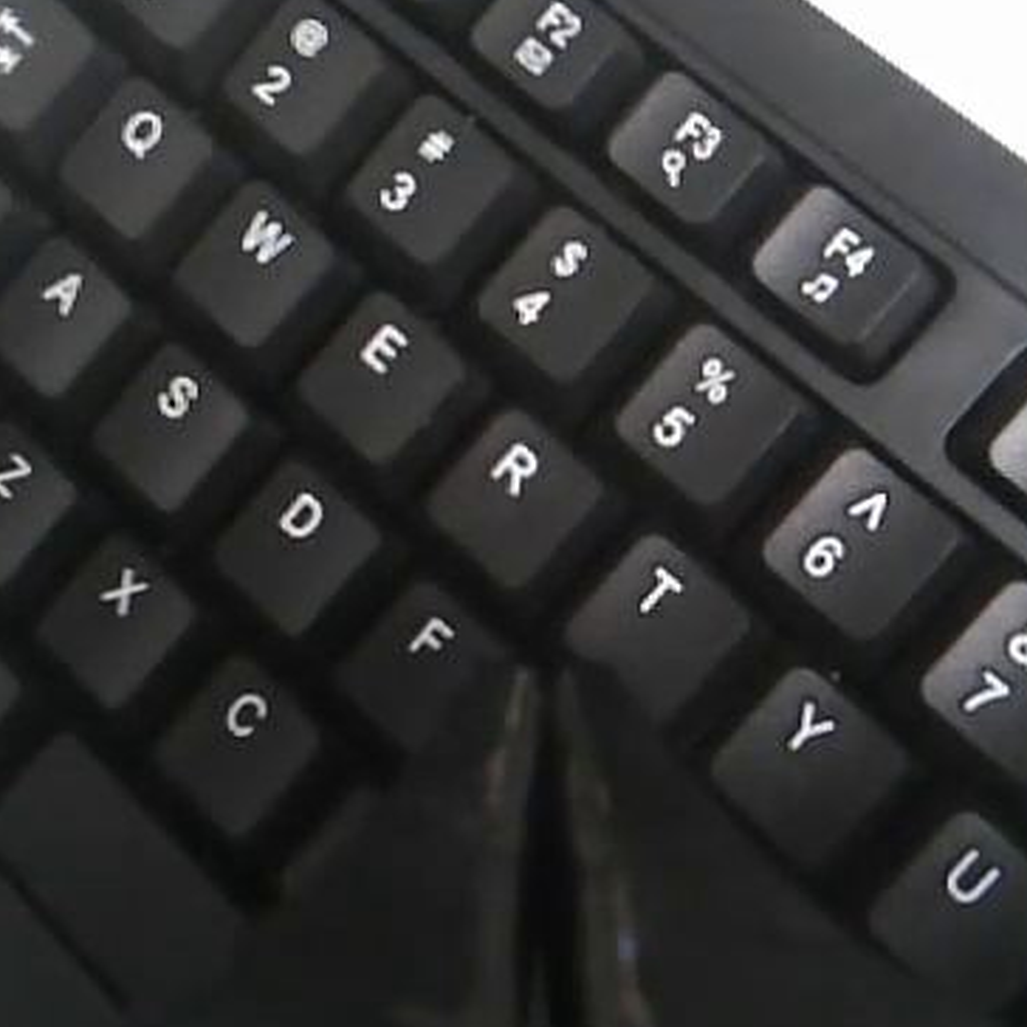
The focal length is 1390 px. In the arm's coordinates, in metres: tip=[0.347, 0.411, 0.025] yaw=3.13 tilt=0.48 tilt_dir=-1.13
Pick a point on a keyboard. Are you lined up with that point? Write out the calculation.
Keyboard: pixel (286, 294)
Where the gripper would land: (577, 804)
Gap right in the image ≈ -0.033 m
Gap up in the image ≈ 0.052 m
Image right, in the arm's axes = (cos(yaw), sin(yaw)) = (cos(3.13), sin(3.13)) = (-1.000, 0.012)
Image up, in the arm's axes = (-sin(yaw), cos(yaw)) = (-0.012, -1.000)
Move = gap right × image right + gap up × image up = -0.033 × (-1.000, 0.012) + 0.052 × (-0.012, -1.000) = (0.032, -0.052) m
Goal = tip + move = (0.347, 0.411) + (0.032, -0.052) = (0.379, 0.359) m
Distance to move = √(0.032² + (-0.052)²) = 0.061 m
Lined up (within 0.02 m)? 0.061 ≥ 0.02, so no
